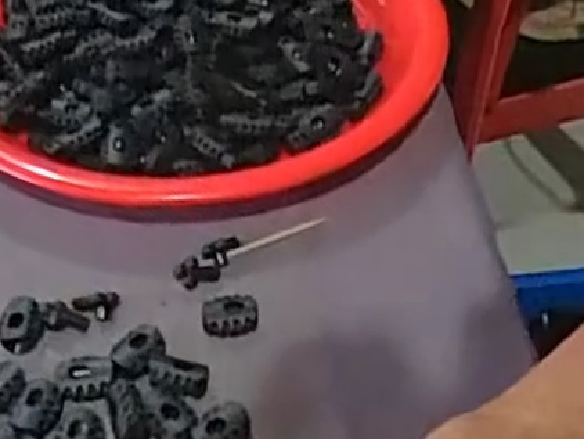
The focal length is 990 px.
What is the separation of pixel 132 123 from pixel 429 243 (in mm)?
141

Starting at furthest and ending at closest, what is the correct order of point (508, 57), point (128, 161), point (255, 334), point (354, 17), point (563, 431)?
point (508, 57)
point (354, 17)
point (128, 161)
point (255, 334)
point (563, 431)

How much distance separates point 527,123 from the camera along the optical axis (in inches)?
31.77

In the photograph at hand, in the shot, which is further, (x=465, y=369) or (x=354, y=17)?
(x=354, y=17)

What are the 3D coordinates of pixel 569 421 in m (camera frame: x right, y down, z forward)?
(0.078, 0.057, 0.289)

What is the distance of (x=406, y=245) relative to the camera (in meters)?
0.43

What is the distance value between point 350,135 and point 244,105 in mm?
53

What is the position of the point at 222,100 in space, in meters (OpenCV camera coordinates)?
(-0.032, -0.055, 0.457)

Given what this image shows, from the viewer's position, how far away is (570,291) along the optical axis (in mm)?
727

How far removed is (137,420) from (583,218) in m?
0.88

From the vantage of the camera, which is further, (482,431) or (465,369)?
(465,369)

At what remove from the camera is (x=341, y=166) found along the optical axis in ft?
1.40

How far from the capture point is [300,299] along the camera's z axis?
0.40 m

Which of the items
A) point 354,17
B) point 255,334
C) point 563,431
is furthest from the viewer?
point 354,17

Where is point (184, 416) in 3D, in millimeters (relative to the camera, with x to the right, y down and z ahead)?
(-39, 71, 362)

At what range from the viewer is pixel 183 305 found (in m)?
0.40

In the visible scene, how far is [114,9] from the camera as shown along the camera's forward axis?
48.5 cm

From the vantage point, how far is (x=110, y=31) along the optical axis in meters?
0.48

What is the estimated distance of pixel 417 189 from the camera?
0.45m

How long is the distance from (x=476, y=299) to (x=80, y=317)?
0.16 metres

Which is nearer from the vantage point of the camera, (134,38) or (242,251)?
(242,251)

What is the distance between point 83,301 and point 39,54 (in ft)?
0.47

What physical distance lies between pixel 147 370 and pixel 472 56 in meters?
0.42
